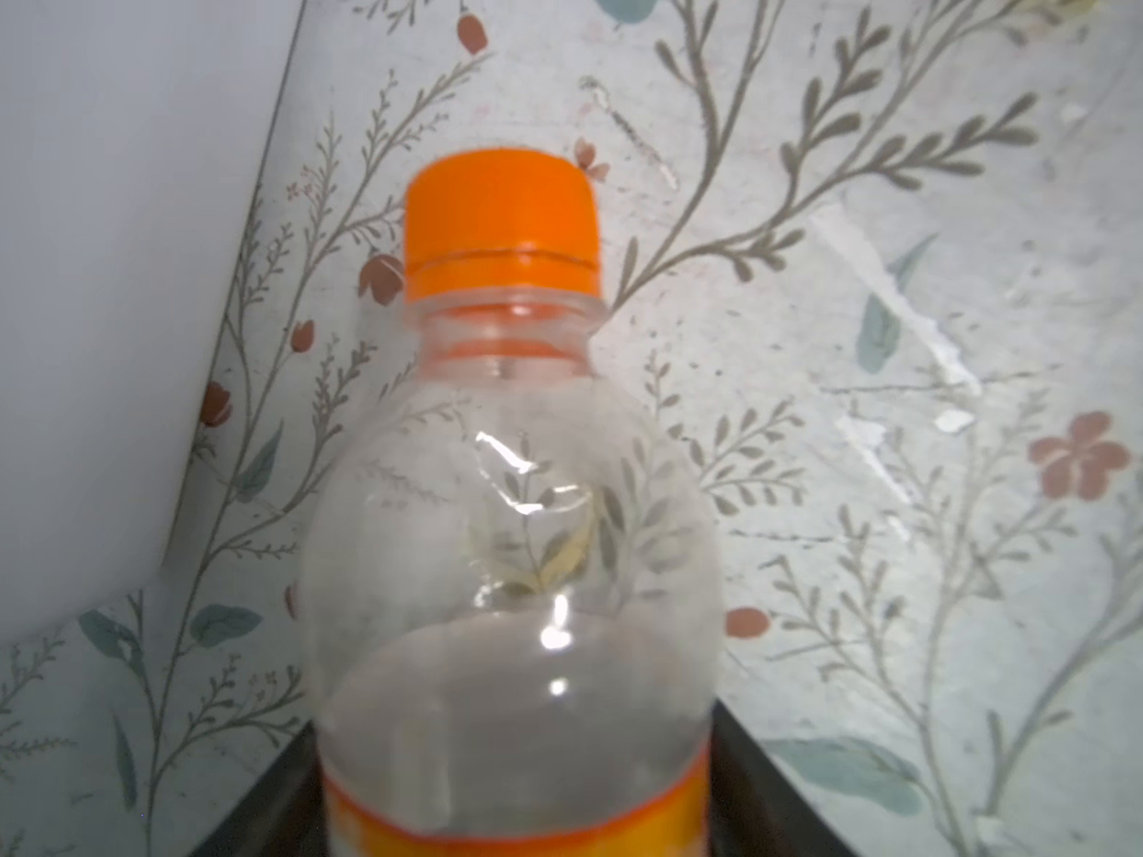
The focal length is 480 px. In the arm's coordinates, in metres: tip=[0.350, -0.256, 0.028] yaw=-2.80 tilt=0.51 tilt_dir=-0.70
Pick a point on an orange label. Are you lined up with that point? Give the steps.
Orange label: pixel (661, 828)
Spot straight below the gripper: (531, 667)
Gap right in the image ≈ 0.028 m
Gap up in the image ≈ 0.001 m
Image right, in the arm's axes = (cos(yaw), sin(yaw)) = (cos(-2.80), sin(-2.80)) = (-0.942, -0.335)
Image up, in the arm's axes = (-sin(yaw), cos(yaw)) = (0.335, -0.942)
Move = gap right · image right + gap up · image up = 0.028 · (-0.942, -0.335) + 0.001 · (0.335, -0.942) = (-0.026, -0.010) m
New position = tip + move = (0.350, -0.256) + (-0.026, -0.010) = (0.324, -0.266) m
Length of the move = √((-0.026)² + (-0.010)²) = 0.028 m
Lined up (within 0.02 m)? 0.028 ≥ 0.02, so no
